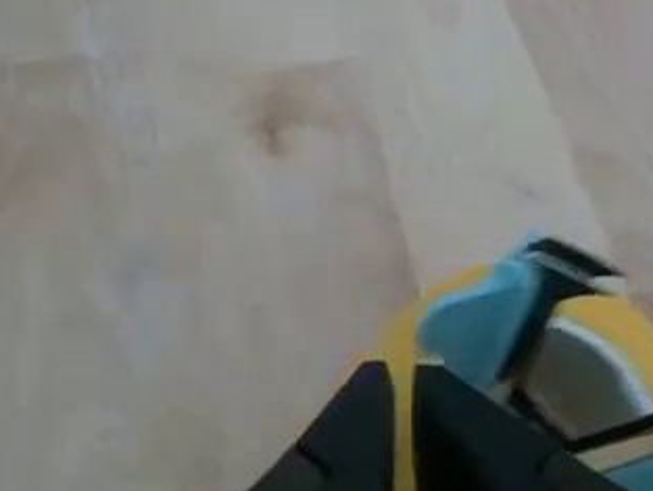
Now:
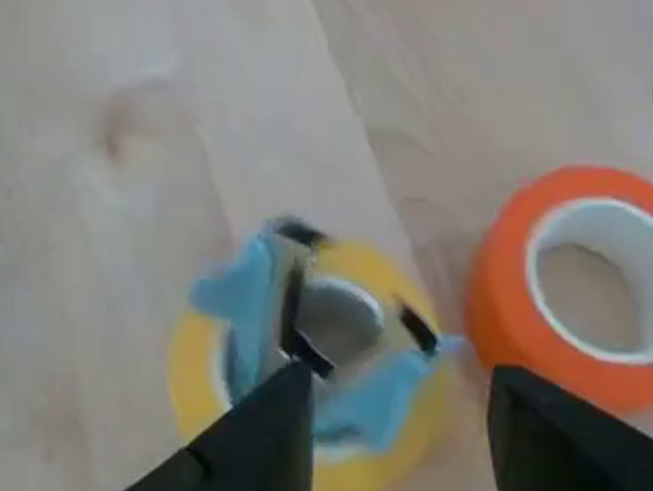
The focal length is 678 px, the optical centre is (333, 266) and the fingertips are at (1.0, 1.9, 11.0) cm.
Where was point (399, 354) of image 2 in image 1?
out of view
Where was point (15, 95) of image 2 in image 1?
[164, 66]
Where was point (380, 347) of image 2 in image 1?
out of view
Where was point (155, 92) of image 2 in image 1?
[323, 82]
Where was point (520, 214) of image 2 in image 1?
out of view
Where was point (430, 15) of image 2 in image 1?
[644, 27]
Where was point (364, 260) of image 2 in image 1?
[609, 304]
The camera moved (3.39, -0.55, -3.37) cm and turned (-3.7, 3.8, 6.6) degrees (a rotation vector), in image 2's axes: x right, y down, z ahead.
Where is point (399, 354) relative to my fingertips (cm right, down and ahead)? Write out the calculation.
In image 1: out of view, so can't triangulate
Depth by eye ≈ 13.5 cm
Right of the camera = (x − centre x) × depth / focal length = (399 − 333) × 13.5 / 678 = 1.3 cm
Down from the camera = (y − centre y) × depth / focal length = (354 − 266) × 13.5 / 678 = 1.8 cm
Offset = (right, down, depth) − fingertips = (1.3, 1.8, 13.5) − (1.0, 1.9, 11.0) = (0.3, -0.1, 2.5) cm
Between the fingers? no
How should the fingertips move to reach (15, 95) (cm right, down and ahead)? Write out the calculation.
In image 1: (164, 66)
Lens distortion: small
Corrected for the turn = (164, 66) rotated by (3.7, -3.8, -6.6) degrees = (86, 37)
Shift in x = 86 − 15 = 71 px
Pixels from centre = 86 − 333 = -247 px
Depth = (focal length × move right − pixels from centre × move ahead) / shift = (678 × 3.39 − (-247) × (-3.37)) / 71 = (2298.42 − 832.39) / 71 = 1466.03 / 71 = 20.6 cm
Right of the camera = (x − centre x) × depth / focal length = (15 − 333) × 20.6 / 678 = -9.7 cm
Down from the camera = (y − centre y) × depth / focal length = (95 − 266) × 20.6 / 678 = -5.2 cm
Offset = (right, down, depth) − fingertips = (-9.7, -5.2, 20.6) − (1.0, 1.9, 11.0) = (-10.7, -7.1, 9.6) cm
Between the fingers? no
